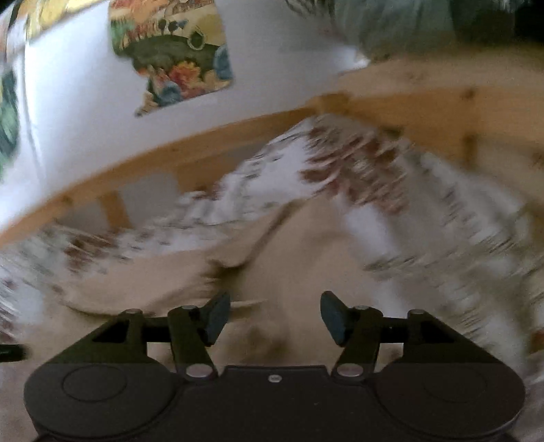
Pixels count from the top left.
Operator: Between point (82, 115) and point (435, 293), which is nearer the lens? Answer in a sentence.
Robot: Of the two, point (435, 293) and point (82, 115), the one nearest the camera is point (435, 293).
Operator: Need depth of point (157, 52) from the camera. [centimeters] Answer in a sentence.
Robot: In camera coordinates, point (157, 52) has a depth of 45.1 cm.
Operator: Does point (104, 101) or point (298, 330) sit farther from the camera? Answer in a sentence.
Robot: Checking point (104, 101) against point (298, 330), the farther from the camera turns out to be point (104, 101).
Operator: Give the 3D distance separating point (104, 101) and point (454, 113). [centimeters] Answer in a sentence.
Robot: The direct distance between point (104, 101) and point (454, 113) works out to 66.8 cm.
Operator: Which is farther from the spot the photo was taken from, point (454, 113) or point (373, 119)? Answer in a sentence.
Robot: Between point (454, 113) and point (373, 119), the one lying at greater depth is point (373, 119).
